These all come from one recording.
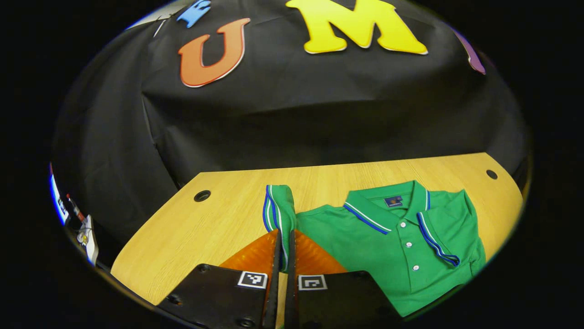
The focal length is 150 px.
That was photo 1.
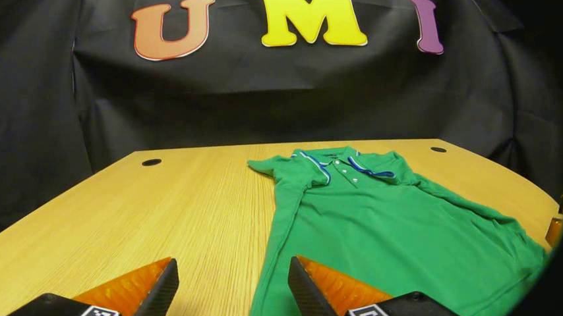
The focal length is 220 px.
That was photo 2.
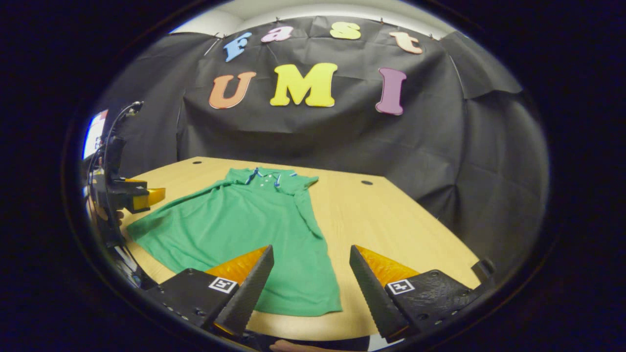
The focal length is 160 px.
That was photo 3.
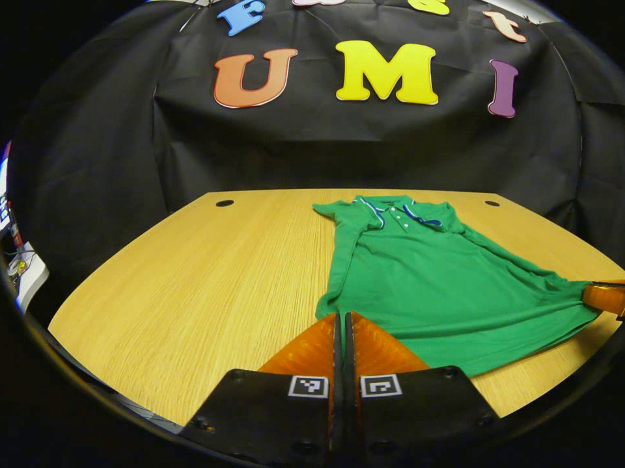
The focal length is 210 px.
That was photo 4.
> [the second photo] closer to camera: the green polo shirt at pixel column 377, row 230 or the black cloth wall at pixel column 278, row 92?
green polo shirt
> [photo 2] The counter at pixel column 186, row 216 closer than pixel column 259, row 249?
No
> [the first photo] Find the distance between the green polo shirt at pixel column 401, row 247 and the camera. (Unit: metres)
0.131
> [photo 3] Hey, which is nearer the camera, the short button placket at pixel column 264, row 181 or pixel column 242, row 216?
pixel column 242, row 216
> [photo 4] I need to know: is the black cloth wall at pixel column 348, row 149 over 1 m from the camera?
No
